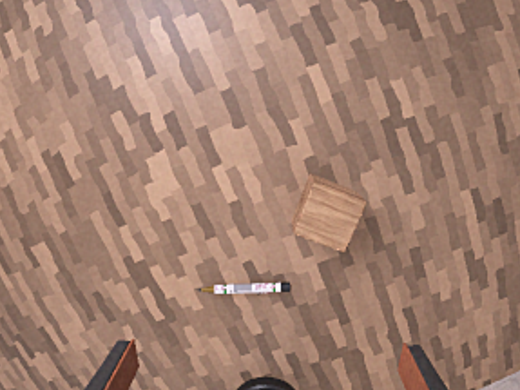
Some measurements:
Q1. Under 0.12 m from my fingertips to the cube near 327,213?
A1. No.

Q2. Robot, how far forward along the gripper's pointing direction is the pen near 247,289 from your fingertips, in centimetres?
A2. The forward offset of the pen near 247,289 from the gripper's fingertips along the approach axis is 30.7 cm.

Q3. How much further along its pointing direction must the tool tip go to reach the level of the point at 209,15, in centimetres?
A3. The gripper's remaining advance to be level with the point at 209,15 is 32.1 cm.

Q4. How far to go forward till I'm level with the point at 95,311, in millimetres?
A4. The fingertips would draw even with the point at 95,311 after a forward move of 321 mm.

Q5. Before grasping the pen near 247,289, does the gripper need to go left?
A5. Yes.

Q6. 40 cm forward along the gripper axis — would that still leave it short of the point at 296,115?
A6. No.

